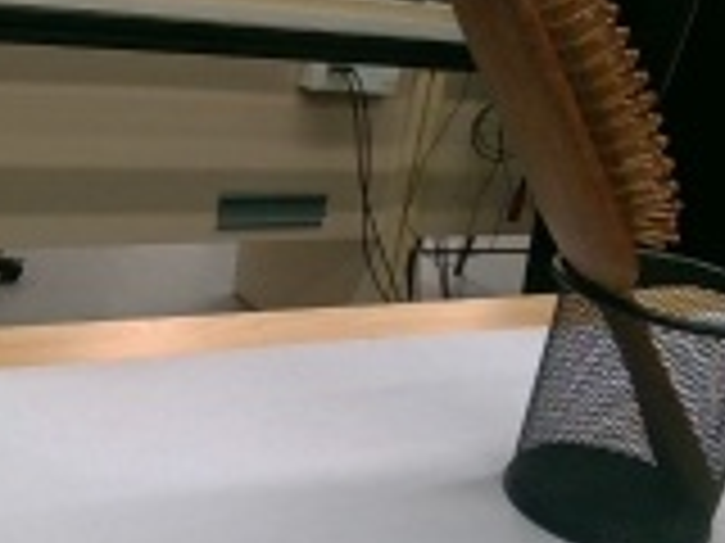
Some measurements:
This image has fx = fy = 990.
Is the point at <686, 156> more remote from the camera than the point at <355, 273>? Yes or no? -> No.
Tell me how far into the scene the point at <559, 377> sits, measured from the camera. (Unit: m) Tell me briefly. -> Maybe 0.39 meters.
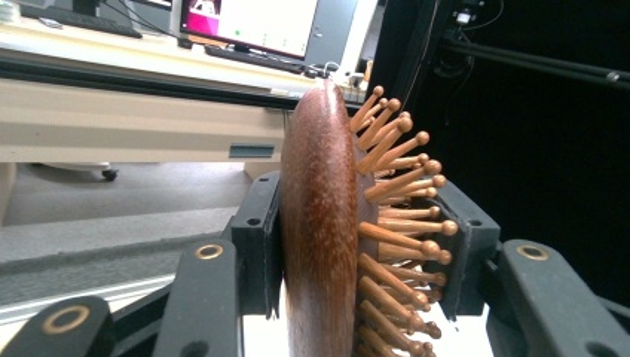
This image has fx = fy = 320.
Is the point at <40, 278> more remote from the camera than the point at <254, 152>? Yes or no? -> No.
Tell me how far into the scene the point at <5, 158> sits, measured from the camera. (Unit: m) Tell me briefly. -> Maybe 1.02 meters.
